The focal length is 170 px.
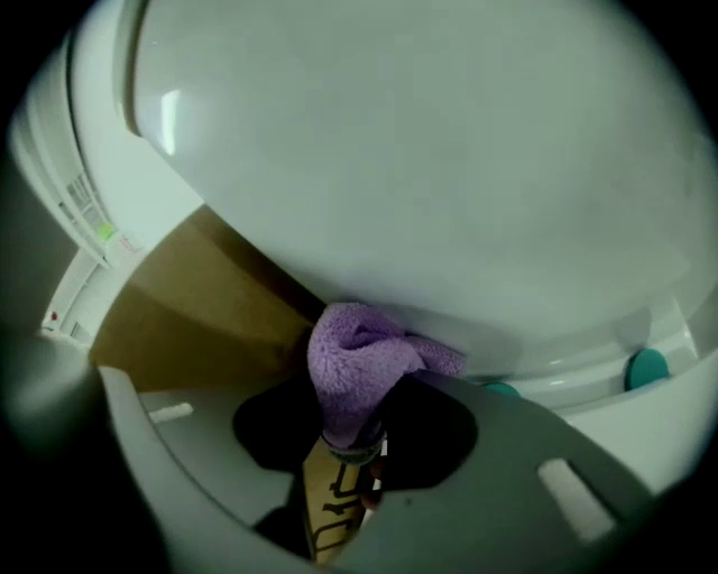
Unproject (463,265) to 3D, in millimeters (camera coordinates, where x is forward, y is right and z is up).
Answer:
(50, 35, 5)

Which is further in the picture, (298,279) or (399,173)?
(298,279)

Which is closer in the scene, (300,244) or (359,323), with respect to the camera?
(300,244)

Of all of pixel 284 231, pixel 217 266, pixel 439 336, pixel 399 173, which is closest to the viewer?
pixel 399 173

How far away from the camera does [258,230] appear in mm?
63

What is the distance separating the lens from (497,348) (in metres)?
0.08

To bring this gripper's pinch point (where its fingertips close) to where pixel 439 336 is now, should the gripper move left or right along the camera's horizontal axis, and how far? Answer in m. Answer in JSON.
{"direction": "right", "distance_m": 0.062}

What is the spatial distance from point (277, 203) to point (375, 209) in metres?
0.03

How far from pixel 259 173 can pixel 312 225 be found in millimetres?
24

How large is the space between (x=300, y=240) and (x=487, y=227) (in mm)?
62

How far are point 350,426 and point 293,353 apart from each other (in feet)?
0.21

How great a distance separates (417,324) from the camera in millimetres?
102

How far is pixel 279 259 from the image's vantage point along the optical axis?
0.07 meters

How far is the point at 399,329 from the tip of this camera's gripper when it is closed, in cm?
4.1

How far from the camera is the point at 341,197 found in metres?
0.04

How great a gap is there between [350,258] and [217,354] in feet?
0.31

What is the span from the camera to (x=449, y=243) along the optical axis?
0.151 feet

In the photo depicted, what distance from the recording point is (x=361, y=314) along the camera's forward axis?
0.308ft

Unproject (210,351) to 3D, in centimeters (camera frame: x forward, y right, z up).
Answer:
(7.3, -8.2, -4.0)

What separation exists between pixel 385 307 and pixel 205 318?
0.10m

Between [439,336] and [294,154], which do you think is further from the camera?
[439,336]

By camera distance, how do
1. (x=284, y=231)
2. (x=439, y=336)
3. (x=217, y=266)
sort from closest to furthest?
(x=284, y=231) → (x=217, y=266) → (x=439, y=336)

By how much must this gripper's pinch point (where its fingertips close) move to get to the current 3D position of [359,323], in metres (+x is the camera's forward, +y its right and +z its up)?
(-0.015, 0.008, 0.029)

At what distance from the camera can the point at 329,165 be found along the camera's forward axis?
3.7 cm

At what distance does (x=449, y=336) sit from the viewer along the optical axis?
102 mm

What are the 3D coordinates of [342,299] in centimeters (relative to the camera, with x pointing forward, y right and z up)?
(8.8, -0.7, -1.1)
